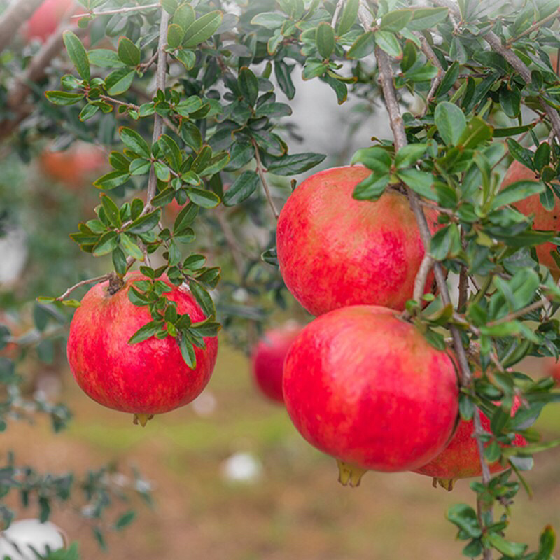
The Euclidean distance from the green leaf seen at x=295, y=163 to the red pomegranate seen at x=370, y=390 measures 22.1 centimeters.
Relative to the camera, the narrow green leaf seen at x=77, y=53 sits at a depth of 63.6 centimeters.
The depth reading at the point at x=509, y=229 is 53.1 centimeters.
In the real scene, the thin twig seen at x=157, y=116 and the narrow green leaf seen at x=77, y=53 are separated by 6.3 centimeters, point to point.
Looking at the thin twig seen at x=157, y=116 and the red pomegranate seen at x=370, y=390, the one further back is the thin twig.
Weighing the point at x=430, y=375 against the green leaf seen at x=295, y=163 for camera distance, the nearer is the point at x=430, y=375.
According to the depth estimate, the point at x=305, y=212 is 62.4 centimeters from the camera.
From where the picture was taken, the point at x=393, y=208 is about 60.4 centimeters away.
